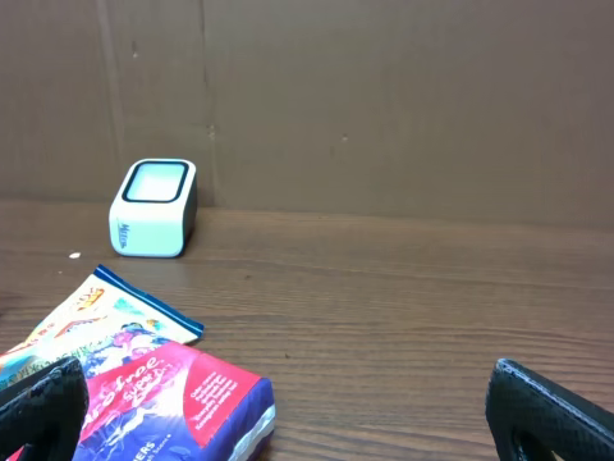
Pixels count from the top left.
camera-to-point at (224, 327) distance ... 38.9 cm
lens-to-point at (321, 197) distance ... 64.2 cm
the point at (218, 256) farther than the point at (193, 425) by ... 28.3 cm
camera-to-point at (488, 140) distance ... 59.3 cm
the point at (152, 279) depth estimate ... 45.6 cm
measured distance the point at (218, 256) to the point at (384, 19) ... 36.6 cm
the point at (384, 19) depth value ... 53.1 cm
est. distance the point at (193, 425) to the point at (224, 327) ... 16.4 cm
